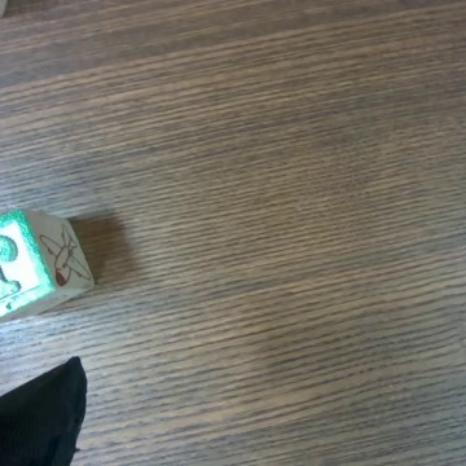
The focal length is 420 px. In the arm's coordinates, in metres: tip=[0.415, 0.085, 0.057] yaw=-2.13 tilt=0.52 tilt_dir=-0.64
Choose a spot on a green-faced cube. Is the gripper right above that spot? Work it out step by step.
Green-faced cube: pixel (14, 260)
Spot straight below the gripper: (281, 338)
Error right in the image ≈ -0.086 m
Error up in the image ≈ 0.028 m
Image right, in the arm's axes = (cos(yaw), sin(yaw)) = (cos(-2.13), sin(-2.13)) = (-0.531, -0.848)
Image up, in the arm's axes = (-sin(yaw), cos(yaw)) = (0.848, -0.531)
Move = error right * image right + error up * image up = -0.086 * (-0.531, -0.848) + 0.028 * (0.848, -0.531) = (0.069, 0.058) m
Target = tip + move = (0.415, 0.085) + (0.069, 0.058) = (0.484, 0.143) m
Distance to move = sqrt(0.069^2 + 0.058^2) = 0.090 m
Lined up (within 0.02 m)? 0.090 >= 0.02, so no
